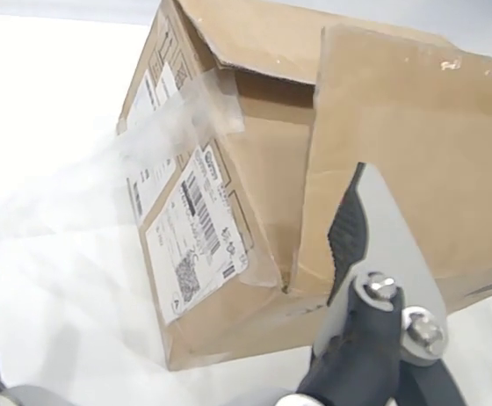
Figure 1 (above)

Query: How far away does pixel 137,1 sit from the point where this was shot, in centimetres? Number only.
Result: 166.6
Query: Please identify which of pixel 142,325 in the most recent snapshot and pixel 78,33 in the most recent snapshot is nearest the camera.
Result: pixel 142,325 in the most recent snapshot
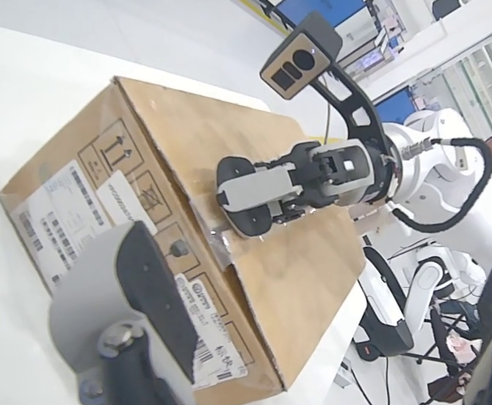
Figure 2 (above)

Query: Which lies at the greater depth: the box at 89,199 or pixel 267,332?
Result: box at 89,199
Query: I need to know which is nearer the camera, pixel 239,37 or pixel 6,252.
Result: pixel 6,252
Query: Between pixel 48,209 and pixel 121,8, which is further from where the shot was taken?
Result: pixel 121,8
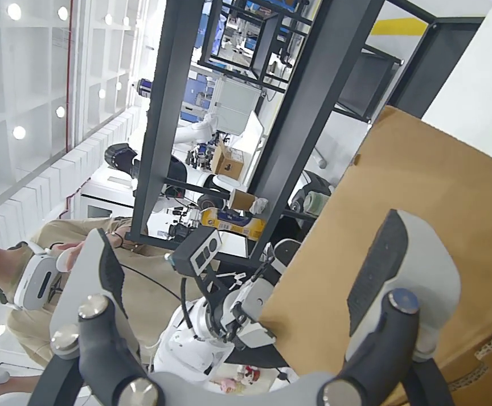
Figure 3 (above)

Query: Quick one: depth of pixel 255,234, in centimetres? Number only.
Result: 74.5
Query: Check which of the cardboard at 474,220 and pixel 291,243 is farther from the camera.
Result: pixel 291,243
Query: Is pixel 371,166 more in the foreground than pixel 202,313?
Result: yes
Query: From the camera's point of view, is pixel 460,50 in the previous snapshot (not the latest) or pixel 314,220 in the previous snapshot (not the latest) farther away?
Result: pixel 460,50 in the previous snapshot (not the latest)
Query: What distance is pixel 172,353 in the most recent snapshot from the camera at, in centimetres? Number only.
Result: 45.0
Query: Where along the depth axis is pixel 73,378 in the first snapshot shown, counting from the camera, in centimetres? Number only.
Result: 28.3
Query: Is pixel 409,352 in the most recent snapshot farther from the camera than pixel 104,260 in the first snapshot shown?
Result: no
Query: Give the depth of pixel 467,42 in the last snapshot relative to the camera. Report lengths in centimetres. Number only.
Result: 64.7
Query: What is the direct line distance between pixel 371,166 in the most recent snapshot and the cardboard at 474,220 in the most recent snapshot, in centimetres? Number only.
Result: 6.1
